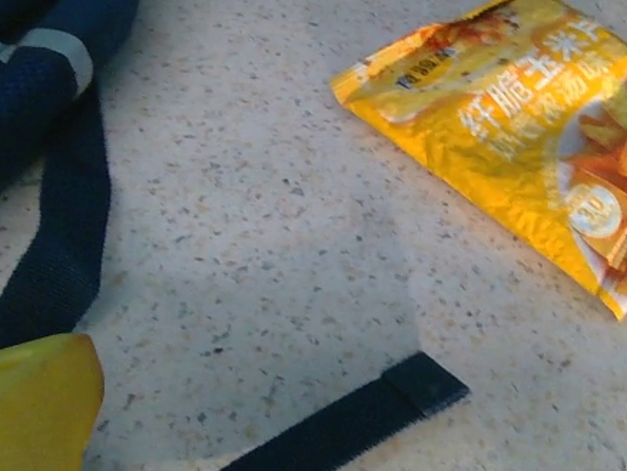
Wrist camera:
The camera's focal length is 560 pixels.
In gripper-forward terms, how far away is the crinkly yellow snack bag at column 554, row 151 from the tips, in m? The crinkly yellow snack bag at column 554, row 151: 0.127 m.
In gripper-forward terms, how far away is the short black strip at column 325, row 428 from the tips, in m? The short black strip at column 325, row 428: 0.040 m.
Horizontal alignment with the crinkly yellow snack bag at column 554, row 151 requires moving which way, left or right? Right, judging by the image.
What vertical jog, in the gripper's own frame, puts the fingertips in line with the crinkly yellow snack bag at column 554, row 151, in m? Move 0.022 m down.
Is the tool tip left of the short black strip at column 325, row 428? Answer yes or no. no
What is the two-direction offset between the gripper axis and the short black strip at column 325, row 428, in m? Move 0.014 m left and 0.068 m down.
